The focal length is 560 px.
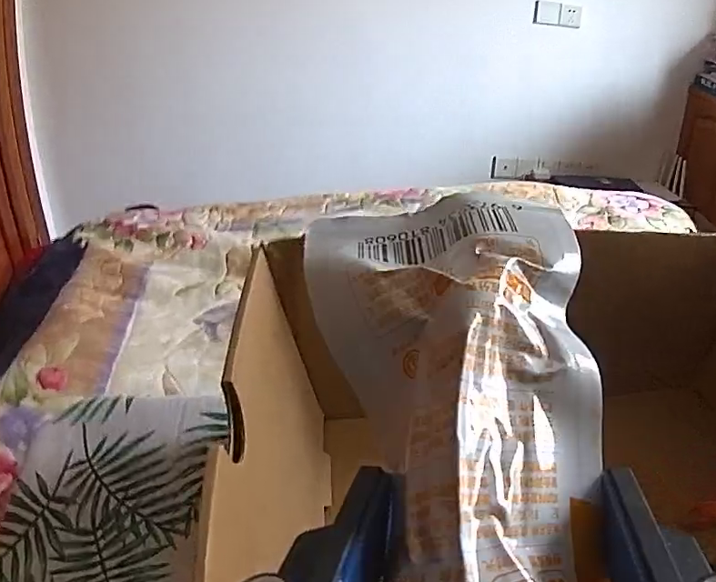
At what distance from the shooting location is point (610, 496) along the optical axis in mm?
91

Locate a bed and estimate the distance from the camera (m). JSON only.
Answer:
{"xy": [138, 316], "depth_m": 0.855}

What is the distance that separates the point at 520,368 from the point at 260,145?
6.343 ft

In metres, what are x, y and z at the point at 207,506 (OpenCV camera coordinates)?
(-0.046, 0.060, 0.150)

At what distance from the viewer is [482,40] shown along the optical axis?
1.738 metres

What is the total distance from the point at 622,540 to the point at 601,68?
2060mm

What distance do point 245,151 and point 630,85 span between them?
1418 millimetres

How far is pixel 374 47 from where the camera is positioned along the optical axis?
1751 mm

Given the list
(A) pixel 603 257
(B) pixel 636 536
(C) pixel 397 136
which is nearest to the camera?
(B) pixel 636 536

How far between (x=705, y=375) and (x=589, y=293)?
124 millimetres

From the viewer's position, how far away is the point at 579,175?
199.9 cm

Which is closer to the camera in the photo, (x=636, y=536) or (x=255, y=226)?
(x=636, y=536)

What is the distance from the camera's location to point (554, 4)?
5.432ft

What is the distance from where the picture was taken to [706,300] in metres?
0.303

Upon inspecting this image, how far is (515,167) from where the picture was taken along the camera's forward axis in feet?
6.506

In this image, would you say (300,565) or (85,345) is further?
(85,345)

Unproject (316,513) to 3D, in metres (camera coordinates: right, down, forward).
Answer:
(-0.025, 0.110, 0.267)

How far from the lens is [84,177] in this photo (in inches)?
76.54

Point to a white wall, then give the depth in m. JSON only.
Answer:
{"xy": [340, 6], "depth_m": 1.674}
